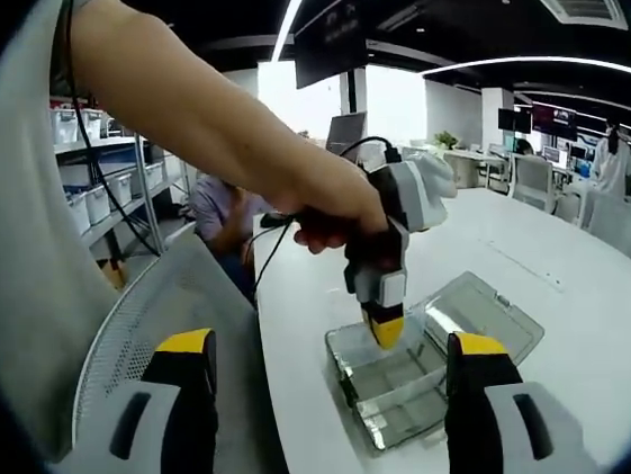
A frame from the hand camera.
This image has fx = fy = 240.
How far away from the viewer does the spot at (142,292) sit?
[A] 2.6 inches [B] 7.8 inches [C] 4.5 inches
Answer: [B]
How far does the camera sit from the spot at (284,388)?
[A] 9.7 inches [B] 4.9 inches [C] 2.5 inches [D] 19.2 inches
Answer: [A]
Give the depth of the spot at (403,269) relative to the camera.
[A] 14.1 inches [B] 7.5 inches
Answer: [B]
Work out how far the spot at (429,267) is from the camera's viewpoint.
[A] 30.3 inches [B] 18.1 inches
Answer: [B]
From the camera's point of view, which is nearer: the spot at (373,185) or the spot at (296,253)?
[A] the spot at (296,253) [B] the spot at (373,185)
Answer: [B]
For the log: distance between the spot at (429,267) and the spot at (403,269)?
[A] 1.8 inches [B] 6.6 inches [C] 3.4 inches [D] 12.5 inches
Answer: [D]
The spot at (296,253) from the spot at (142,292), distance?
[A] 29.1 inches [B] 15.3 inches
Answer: [B]
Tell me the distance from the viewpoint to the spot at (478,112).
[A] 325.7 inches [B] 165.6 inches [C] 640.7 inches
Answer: [B]
